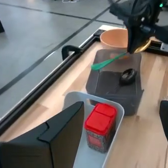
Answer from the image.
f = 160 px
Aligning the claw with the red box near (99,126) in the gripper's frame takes 2.6 cm to the left and 12.8 cm down.
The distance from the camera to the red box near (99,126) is 29.9 cm.
